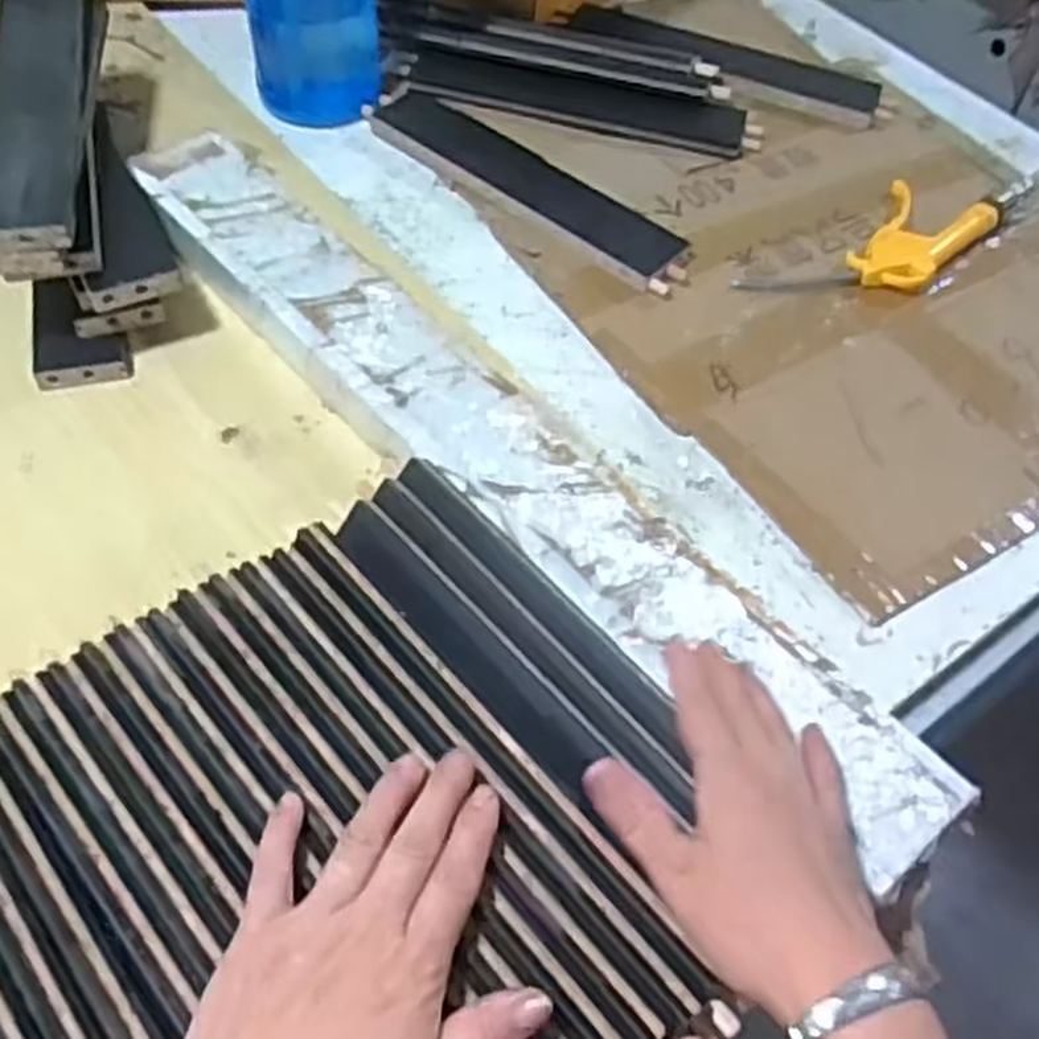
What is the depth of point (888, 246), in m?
0.772
